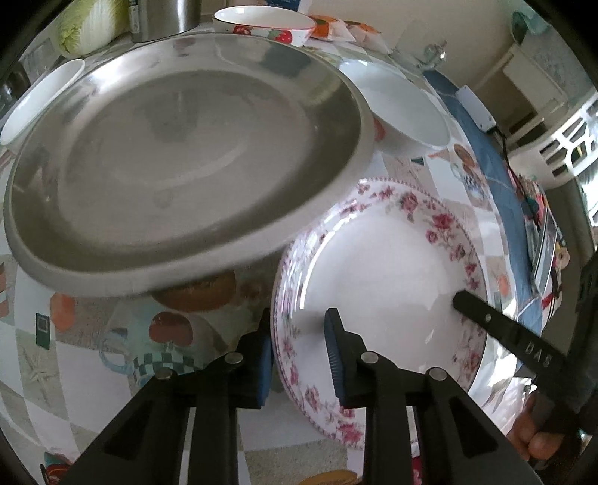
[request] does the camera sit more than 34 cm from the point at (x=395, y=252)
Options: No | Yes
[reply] No
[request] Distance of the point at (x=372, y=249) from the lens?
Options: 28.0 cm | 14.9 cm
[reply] 14.9 cm
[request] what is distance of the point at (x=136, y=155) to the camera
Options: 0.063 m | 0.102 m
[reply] 0.102 m
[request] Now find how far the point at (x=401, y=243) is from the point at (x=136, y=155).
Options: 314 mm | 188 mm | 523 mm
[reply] 188 mm
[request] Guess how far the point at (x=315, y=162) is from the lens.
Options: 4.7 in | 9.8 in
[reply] 4.7 in
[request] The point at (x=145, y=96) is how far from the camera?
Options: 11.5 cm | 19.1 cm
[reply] 11.5 cm
